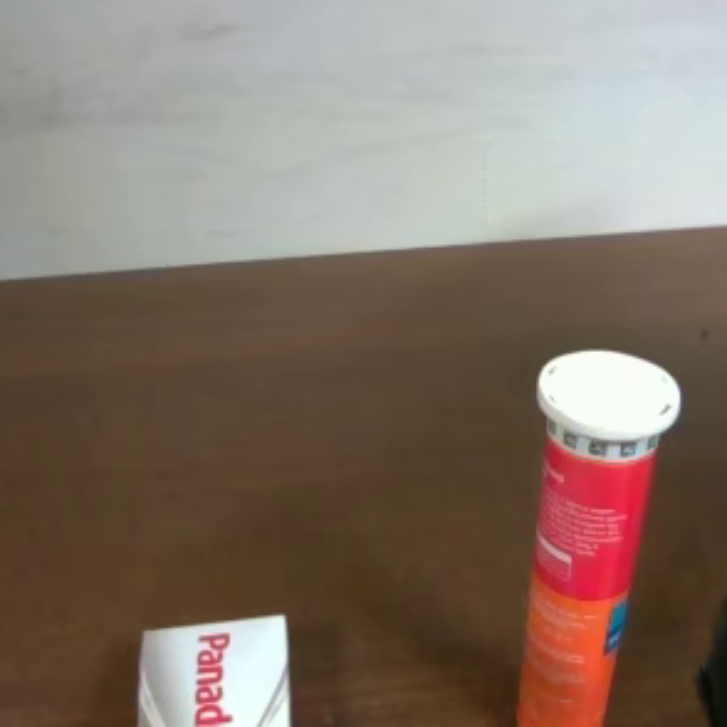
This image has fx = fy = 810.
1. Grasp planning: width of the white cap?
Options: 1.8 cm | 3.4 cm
3.4 cm
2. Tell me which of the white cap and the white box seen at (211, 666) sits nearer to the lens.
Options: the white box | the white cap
the white cap
